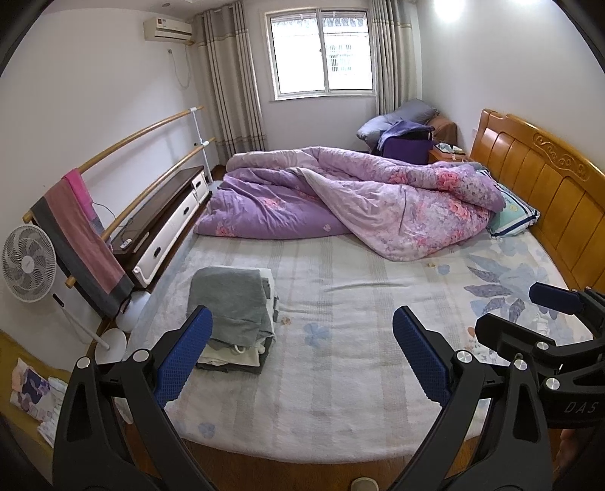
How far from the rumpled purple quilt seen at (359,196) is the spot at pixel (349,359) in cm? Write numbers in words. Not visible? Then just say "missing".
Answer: Seventy-four centimetres.
